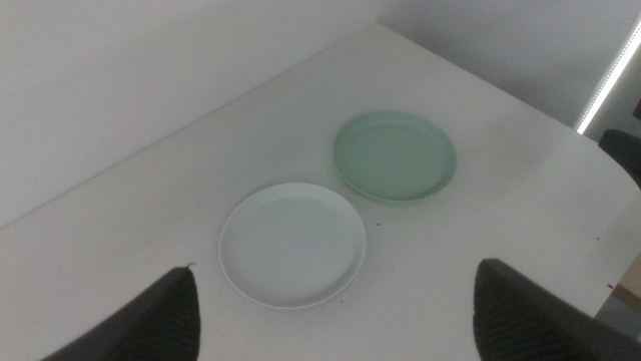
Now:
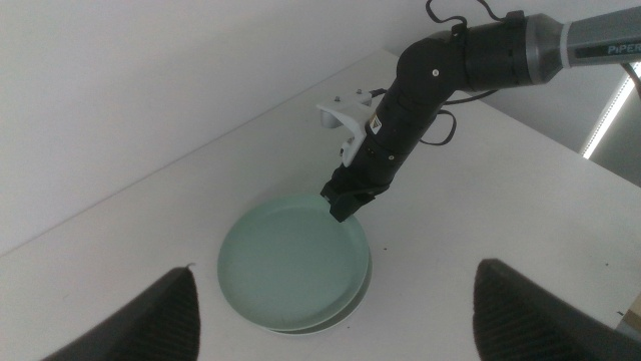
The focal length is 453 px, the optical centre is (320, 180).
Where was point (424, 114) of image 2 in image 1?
moved
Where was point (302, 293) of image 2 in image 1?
[300, 270]
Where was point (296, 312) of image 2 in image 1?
[294, 288]
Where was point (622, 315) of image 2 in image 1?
[612, 288]
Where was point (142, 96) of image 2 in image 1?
[136, 76]
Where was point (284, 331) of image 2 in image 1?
[282, 307]
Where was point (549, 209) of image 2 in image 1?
[543, 184]
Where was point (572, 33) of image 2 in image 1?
moved
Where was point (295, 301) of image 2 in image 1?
[293, 278]
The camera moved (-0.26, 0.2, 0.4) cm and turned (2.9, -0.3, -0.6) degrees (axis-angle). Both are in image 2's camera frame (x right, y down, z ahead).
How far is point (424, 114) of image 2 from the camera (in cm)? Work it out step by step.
In image 1: it moved, so can't triangulate
Depth by eye ≈ 43.0 cm
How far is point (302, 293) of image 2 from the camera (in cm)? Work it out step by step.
In image 1: (300, 270)
Lens distortion: small
Corrected for the turn = (300, 270) rotated by (-2.9, 0.3, 0.6) degrees = (301, 294)
Shift in x = 301 − 302 = -1 px, too small to triangulate
Depth by eye ≈ 58.4 cm
